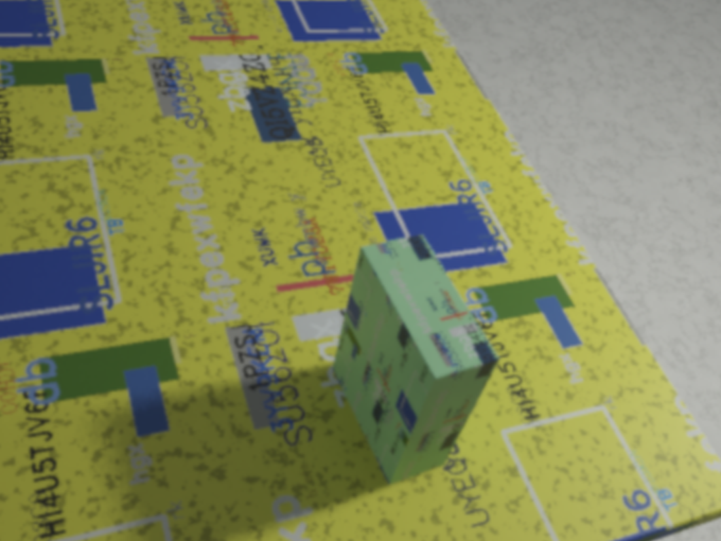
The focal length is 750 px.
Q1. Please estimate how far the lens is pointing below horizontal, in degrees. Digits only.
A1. 47

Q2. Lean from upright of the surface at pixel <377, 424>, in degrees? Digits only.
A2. 0

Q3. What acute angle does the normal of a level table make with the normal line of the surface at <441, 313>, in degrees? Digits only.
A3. 0

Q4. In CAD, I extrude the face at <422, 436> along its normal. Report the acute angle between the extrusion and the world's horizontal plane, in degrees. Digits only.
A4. 0

